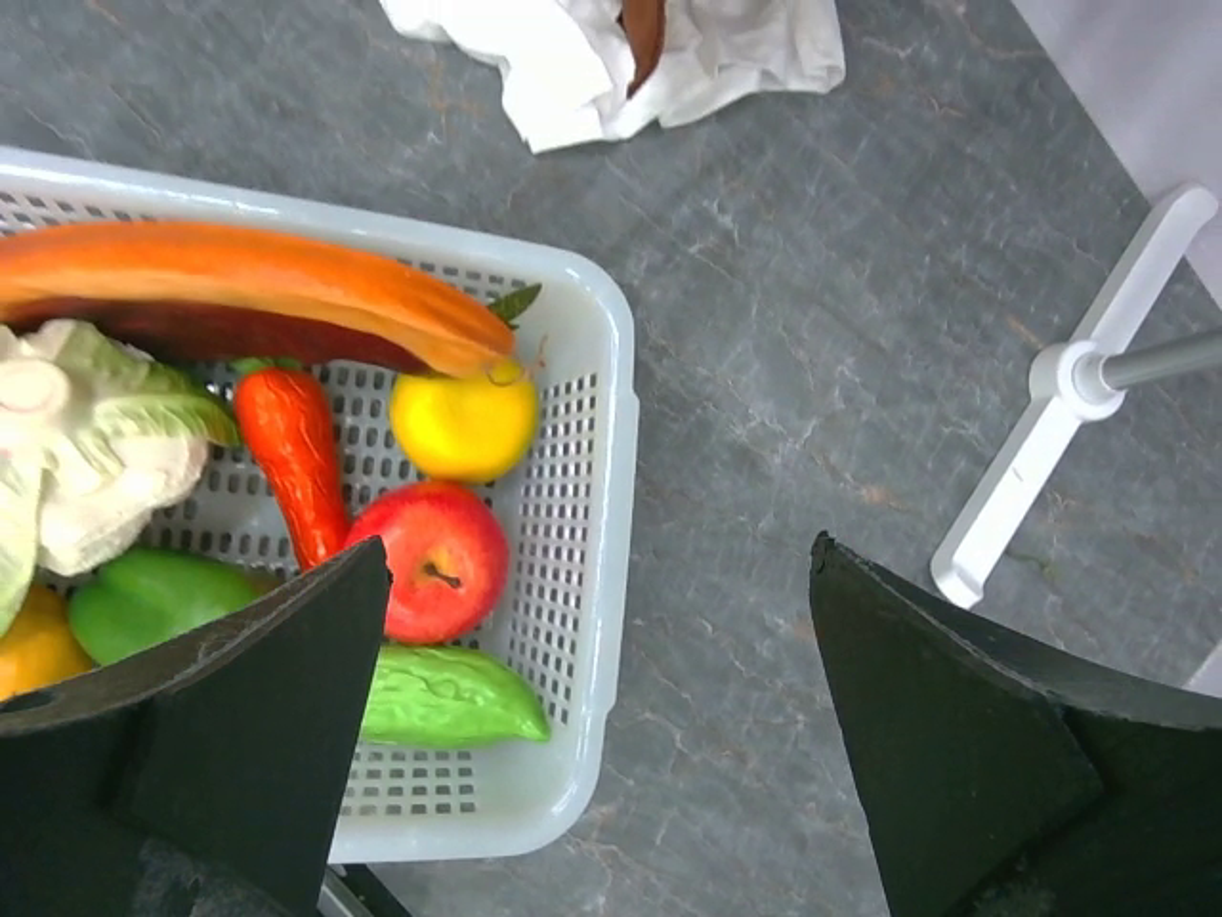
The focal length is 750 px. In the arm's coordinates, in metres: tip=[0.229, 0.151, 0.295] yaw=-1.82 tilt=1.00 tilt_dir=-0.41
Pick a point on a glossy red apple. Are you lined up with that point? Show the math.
Glossy red apple: pixel (447, 549)
Where the gripper would land, going straight down: (496, 555)
Error right in the picture ≈ -0.023 m
Error up in the picture ≈ 0.004 m
Picture right, in the arm's axes = (cos(yaw), sin(yaw)) = (cos(-1.82), sin(-1.82)) = (-0.247, -0.969)
Picture up, in the arm's axes = (-sin(yaw), cos(yaw)) = (0.969, -0.247)
Move = error right * picture right + error up * picture up = -0.023 * (-0.247, -0.969) + 0.004 * (0.969, -0.247) = (0.010, 0.021) m
Target = tip + move = (0.229, 0.151) + (0.010, 0.021) = (0.239, 0.172) m
Length of the move = sqrt(0.010^2 + 0.021^2) = 0.023 m
Lined up (within 0.02 m)? 0.023 >= 0.02, so no
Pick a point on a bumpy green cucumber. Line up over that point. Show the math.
Bumpy green cucumber: pixel (434, 696)
Where the gripper would land, going straight down: (496, 555)
Error right in the picture ≈ -0.027 m
Error up in the picture ≈ -0.063 m
Picture right, in the arm's axes = (cos(yaw), sin(yaw)) = (cos(-1.82), sin(-1.82)) = (-0.247, -0.969)
Picture up, in the arm's axes = (-sin(yaw), cos(yaw)) = (0.969, -0.247)
Move = error right * picture right + error up * picture up = -0.027 * (-0.247, -0.969) + (-0.063) * (0.969, -0.247) = (-0.054, 0.042) m
Target = tip + move = (0.229, 0.151) + (-0.054, 0.042) = (0.175, 0.193) m
Length of the move = sqrt((-0.054)^2 + 0.042^2) = 0.068 m
Lined up to begin with (within 0.02 m)? 0.068 >= 0.02, so no
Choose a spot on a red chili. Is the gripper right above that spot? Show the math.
Red chili: pixel (281, 409)
Where the gripper would land, going straight down: (496, 555)
Error right in the picture ≈ -0.100 m
Error up in the picture ≈ 0.070 m
Picture right, in the arm's axes = (cos(yaw), sin(yaw)) = (cos(-1.82), sin(-1.82)) = (-0.247, -0.969)
Picture up, in the arm's axes = (-sin(yaw), cos(yaw)) = (0.969, -0.247)
Move = error right * picture right + error up * picture up = -0.100 * (-0.247, -0.969) + 0.070 * (0.969, -0.247) = (0.093, 0.080) m
Target = tip + move = (0.229, 0.151) + (0.093, 0.080) = (0.322, 0.231) m
Length of the move = sqrt(0.093^2 + 0.080^2) = 0.123 m
Lined up (within 0.02 m)? 0.123 >= 0.02, so no
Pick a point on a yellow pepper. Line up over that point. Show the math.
Yellow pepper: pixel (41, 650)
Where the gripper would land, going straight down: (496, 555)
Error right in the picture ≈ -0.191 m
Error up in the picture ≈ -0.038 m
Picture right, in the arm's axes = (cos(yaw), sin(yaw)) = (cos(-1.82), sin(-1.82)) = (-0.247, -0.969)
Picture up, in the arm's axes = (-sin(yaw), cos(yaw)) = (0.969, -0.247)
Move = error right * picture right + error up * picture up = -0.191 * (-0.247, -0.969) + (-0.038) * (0.969, -0.247) = (0.010, 0.194) m
Target = tip + move = (0.229, 0.151) + (0.010, 0.194) = (0.239, 0.345) m
Length of the move = sqrt(0.010^2 + 0.194^2) = 0.194 m
Lined up to begin with (within 0.02 m)? 0.194 >= 0.02, so no
